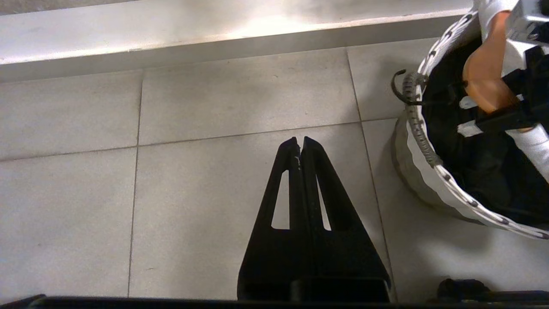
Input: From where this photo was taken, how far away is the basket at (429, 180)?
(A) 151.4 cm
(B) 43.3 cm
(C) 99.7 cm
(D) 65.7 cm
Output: B
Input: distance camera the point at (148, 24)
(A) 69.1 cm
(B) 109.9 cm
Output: A
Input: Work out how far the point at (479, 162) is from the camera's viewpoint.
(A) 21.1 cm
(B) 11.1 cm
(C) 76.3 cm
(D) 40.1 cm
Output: D
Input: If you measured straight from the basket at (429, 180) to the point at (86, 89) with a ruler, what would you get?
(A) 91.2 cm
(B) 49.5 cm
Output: A
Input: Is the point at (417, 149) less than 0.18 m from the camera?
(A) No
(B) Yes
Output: A
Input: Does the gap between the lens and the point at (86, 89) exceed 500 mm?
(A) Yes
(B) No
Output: A
